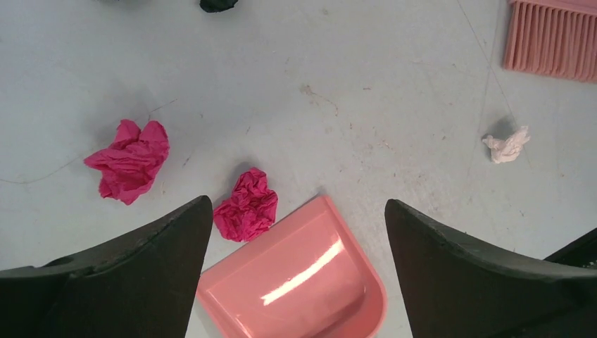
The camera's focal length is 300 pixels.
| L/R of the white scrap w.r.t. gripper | Right. |
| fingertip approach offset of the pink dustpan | 14 mm. |
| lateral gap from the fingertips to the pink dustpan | Left 3 mm. |
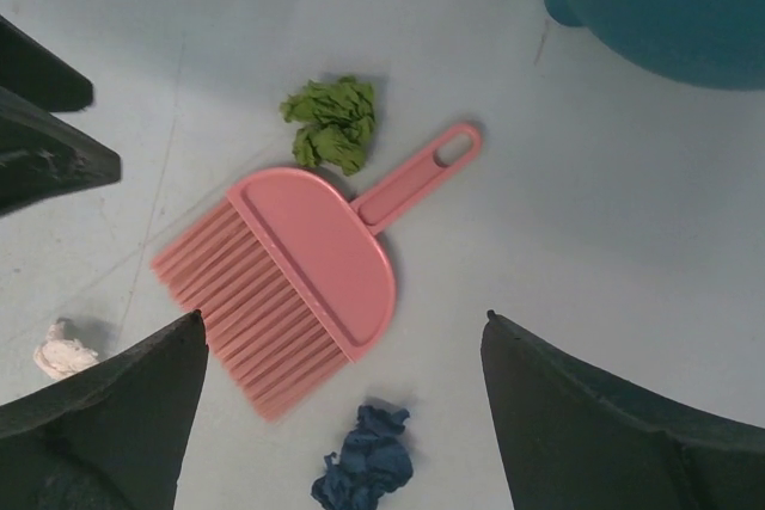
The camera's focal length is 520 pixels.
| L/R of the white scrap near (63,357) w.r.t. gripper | Left. |
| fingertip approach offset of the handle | 139 mm. |
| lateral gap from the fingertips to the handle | Right 42 mm. |
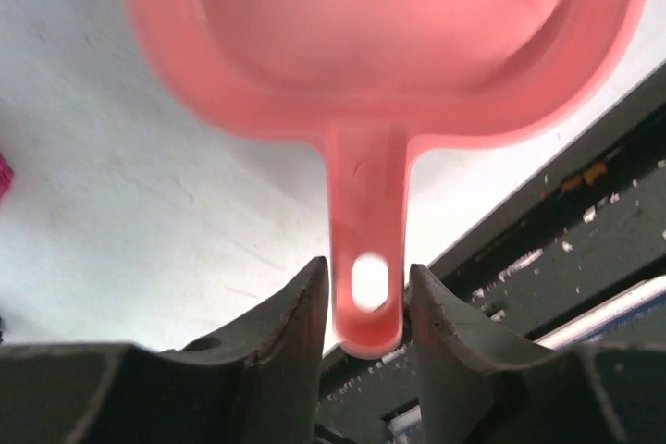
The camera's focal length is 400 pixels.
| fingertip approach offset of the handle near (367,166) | 14 mm. |
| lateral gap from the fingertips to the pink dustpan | Right 5 mm. |
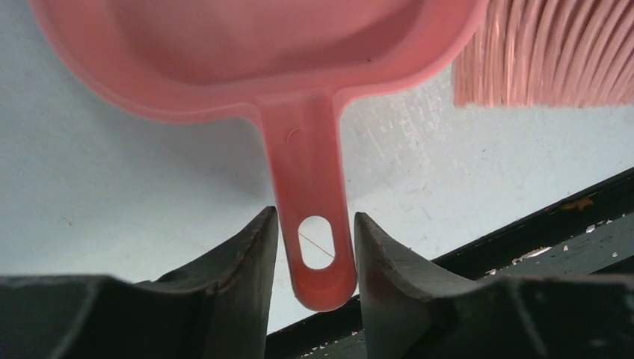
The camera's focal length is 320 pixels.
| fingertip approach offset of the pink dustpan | 37 mm. |
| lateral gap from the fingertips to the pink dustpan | Left 18 mm. |
